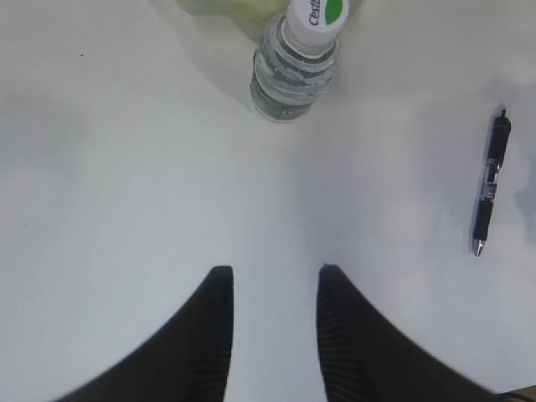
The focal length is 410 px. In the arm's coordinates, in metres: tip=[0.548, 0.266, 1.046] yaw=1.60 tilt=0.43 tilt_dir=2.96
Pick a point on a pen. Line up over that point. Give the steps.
Pen: pixel (501, 125)
Going straight down, the gripper lands at: (244, 239)
Error right in the picture ≈ 0.251 m
Error up in the picture ≈ 0.114 m
Picture right, in the arm's axes = (cos(yaw), sin(yaw)) = (cos(1.60), sin(1.60)) = (-0.029, 1.000)
Picture up, in the arm's axes = (-sin(yaw), cos(yaw)) = (-1.000, -0.029)
Move = error right × picture right + error up × picture up = 0.251 × (-0.029, 1.000) + 0.114 × (-1.000, -0.029) = (-0.121, 0.248) m
Target = tip + move = (0.548, 0.266) + (-0.121, 0.248) = (0.427, 0.514) m
Length of the move = √((-0.121)² + 0.248²) = 0.276 m
Lined up already (within 0.02 m)? 0.276 ≥ 0.02, so no
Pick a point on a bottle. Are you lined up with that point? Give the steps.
Bottle: pixel (296, 54)
Going straight down, the gripper lands at: (244, 239)
Error right in the picture ≈ 0.026 m
Error up in the picture ≈ 0.124 m
Picture right, in the arm's axes = (cos(yaw), sin(yaw)) = (cos(1.60), sin(1.60)) = (-0.029, 1.000)
Picture up, in the arm's axes = (-sin(yaw), cos(yaw)) = (-1.000, -0.029)
Move = error right × picture right + error up × picture up = 0.026 × (-0.029, 1.000) + 0.124 × (-1.000, -0.029) = (-0.125, 0.022) m
Target = tip + move = (0.548, 0.266) + (-0.125, 0.022) = (0.423, 0.288) m
Length of the move = √((-0.125)² + 0.022²) = 0.127 m
Lined up (within 0.02 m)? 0.127 ≥ 0.02, so no
